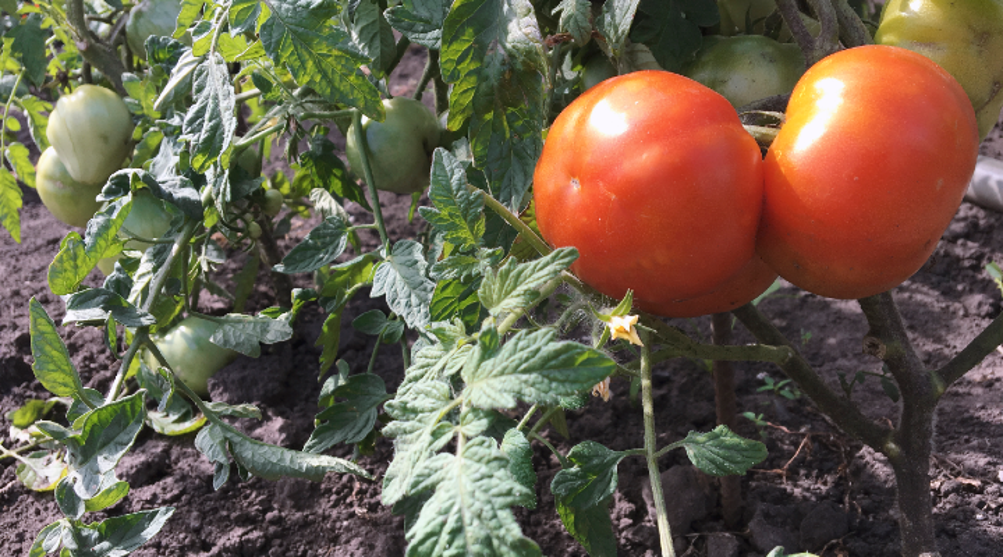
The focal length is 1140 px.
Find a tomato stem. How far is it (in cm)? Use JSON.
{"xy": [369, 177], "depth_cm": 59.1}
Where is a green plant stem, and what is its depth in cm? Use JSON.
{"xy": [148, 305], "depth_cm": 54.8}
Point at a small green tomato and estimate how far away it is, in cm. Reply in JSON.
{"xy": [192, 352], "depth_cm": 74.1}
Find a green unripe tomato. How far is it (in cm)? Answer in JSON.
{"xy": [747, 67], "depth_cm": 49.6}
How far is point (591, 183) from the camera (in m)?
0.419
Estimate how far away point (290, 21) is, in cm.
45.5
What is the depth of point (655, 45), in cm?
50.7
